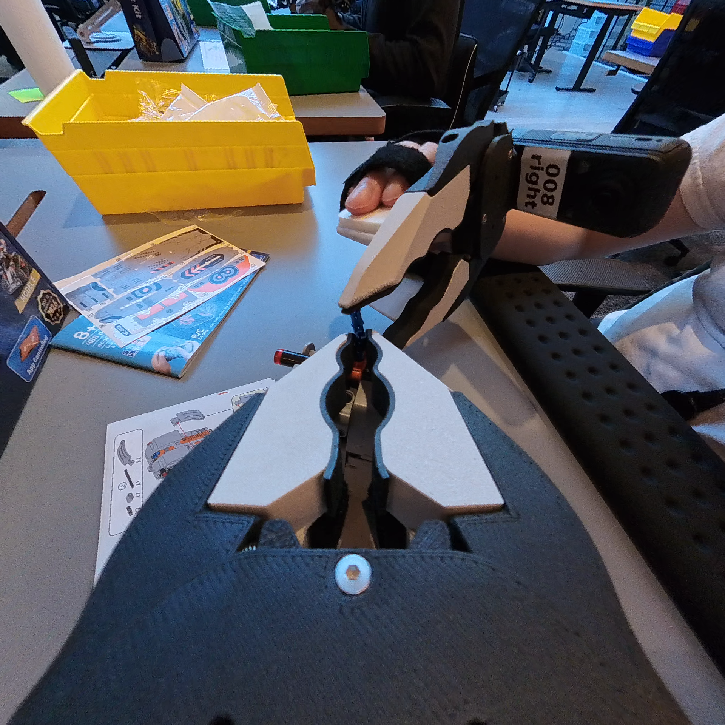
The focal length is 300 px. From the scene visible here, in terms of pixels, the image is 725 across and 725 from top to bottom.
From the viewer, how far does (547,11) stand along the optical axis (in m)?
3.79

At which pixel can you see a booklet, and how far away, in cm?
(157, 290), 31.9 cm

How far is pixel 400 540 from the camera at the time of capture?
0.20 metres

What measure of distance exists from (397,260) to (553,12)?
6.01 m

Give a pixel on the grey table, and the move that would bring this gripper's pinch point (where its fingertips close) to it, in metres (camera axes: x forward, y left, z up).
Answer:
(282, 243), offset (0.238, 0.102, 0.139)

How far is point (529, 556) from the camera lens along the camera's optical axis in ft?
0.18

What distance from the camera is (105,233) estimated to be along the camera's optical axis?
375 millimetres

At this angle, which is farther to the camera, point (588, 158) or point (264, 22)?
point (264, 22)

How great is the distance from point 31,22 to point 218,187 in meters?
0.50

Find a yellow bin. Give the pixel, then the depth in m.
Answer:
[176, 168], 0.372 m

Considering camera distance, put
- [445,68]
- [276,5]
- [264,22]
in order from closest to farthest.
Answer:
[264,22]
[445,68]
[276,5]

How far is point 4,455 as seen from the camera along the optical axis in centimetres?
21.4

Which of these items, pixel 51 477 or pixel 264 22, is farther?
pixel 264 22

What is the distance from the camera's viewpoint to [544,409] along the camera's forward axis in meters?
0.27

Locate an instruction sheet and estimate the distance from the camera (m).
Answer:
(129, 463), 0.216 m

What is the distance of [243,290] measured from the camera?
328 mm

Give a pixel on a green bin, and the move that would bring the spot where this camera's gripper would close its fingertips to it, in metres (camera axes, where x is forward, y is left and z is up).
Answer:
(310, 59), offset (0.493, 0.110, 0.630)

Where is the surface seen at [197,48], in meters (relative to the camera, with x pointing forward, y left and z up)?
(0.889, 0.483, 0.916)

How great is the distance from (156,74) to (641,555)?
2.503ft

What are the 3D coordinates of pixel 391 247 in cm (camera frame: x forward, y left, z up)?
(13.4, -1.3, 5.1)

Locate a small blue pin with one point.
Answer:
(357, 324)

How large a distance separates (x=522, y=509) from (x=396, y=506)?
2.7cm

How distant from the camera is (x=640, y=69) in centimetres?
157.0
